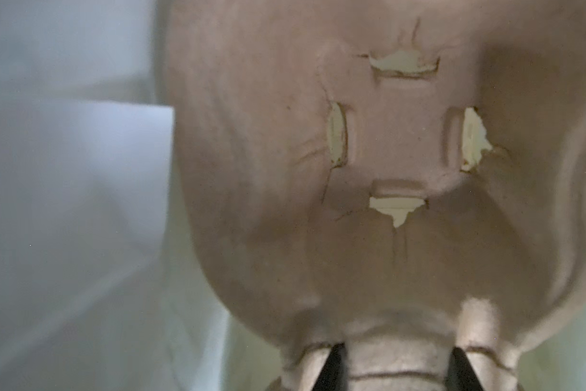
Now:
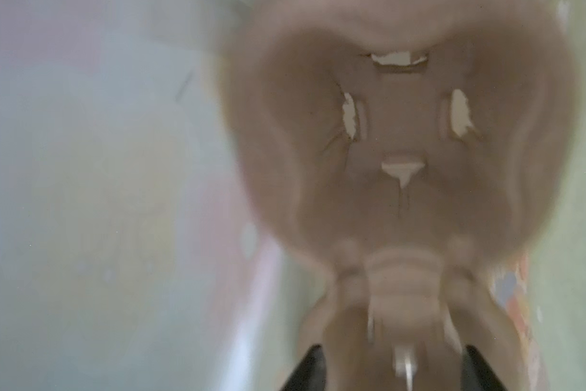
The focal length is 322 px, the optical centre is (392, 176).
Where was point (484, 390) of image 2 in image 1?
on the gripper
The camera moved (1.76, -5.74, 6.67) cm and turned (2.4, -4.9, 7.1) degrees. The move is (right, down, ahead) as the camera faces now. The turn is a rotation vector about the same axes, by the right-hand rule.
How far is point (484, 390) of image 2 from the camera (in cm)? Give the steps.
Match in image 1: it moves with the camera, so can't triangulate
Depth by eye ≈ 7.5 cm
